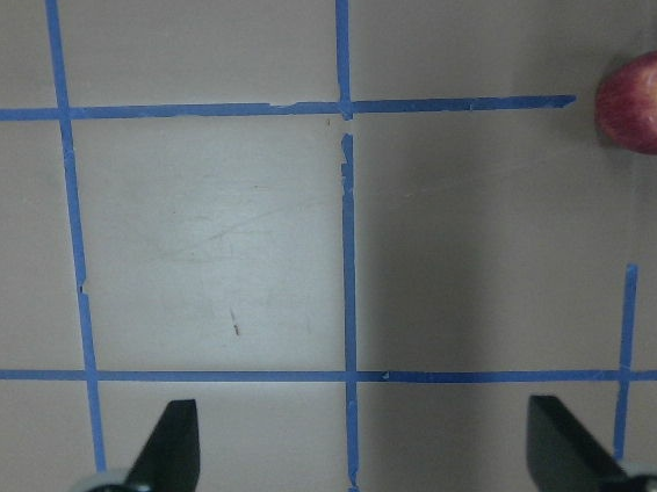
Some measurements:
Straight-line distance, gripper fingertips to the maroon apple? Roughly is fine.
Answer:
Distance is 345 millimetres.
